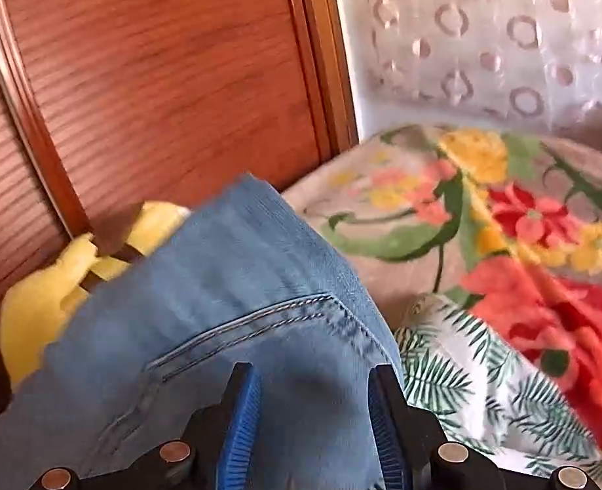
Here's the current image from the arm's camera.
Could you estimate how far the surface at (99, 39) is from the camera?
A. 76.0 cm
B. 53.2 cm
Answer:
B
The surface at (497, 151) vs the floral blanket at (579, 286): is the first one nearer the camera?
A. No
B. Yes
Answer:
A
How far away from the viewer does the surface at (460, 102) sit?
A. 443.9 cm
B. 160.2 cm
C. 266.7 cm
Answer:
B
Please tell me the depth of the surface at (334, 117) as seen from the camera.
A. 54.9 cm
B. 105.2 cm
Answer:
B
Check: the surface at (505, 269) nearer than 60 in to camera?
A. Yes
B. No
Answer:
A
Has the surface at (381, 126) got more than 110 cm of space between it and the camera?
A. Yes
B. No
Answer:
A
